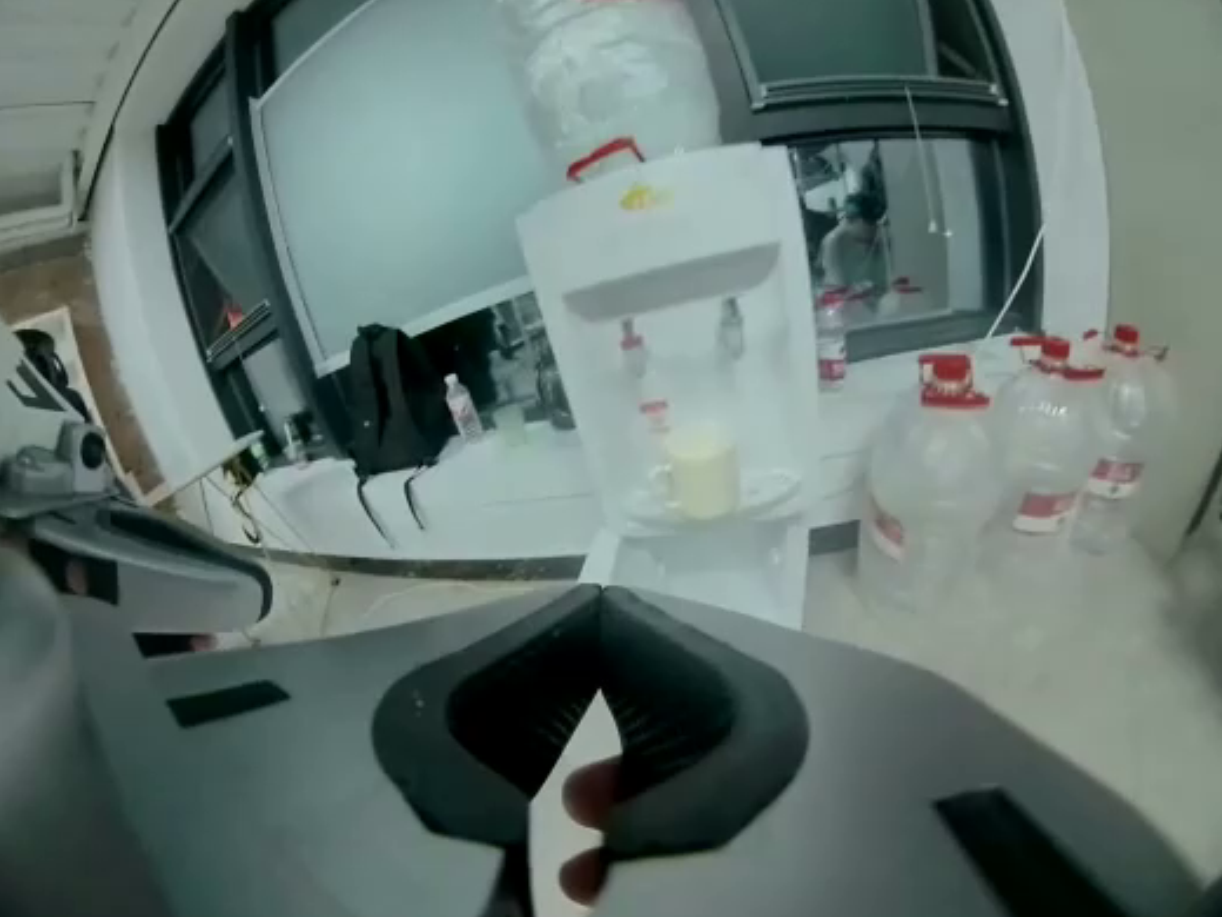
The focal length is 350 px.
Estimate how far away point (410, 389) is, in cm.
102.6
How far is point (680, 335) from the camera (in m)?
0.413
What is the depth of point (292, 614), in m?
1.001
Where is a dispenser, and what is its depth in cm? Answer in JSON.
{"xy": [682, 318], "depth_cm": 40.6}
